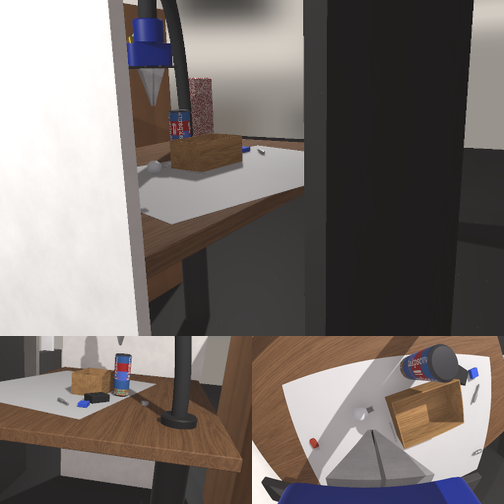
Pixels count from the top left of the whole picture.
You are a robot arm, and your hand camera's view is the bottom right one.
### the bin at 426,411 less than 12 cm from the end effector fingertips
(Y/N)
N.

### The driver bit at 392,432, relative to the gripper: left side or right side?
right

### Distance, please: fingertips to the block at 473,372. In centimetres, please.
33.9

### Is the bulb at 361,413 rightward of where the gripper currently is? (Y/N)
N.

### Across and up/down, how far is the plug at 314,444 from where the TCP is pointing? In centimetres, please. Positive means right and down.
[-13.2, 10.5]

### How much left-right adjustment before the fingers are lined up with the can at 431,364? In centimetres, please. Positive means right.
7.5

### vertical distance from gripper axis to the can at 431,364 (tool frame)? In centimetres, please. Use signs: + is down.
-7.7

